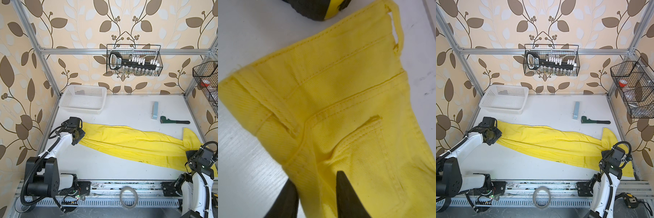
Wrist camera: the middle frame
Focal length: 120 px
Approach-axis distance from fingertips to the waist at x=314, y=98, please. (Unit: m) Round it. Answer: 0.07m.
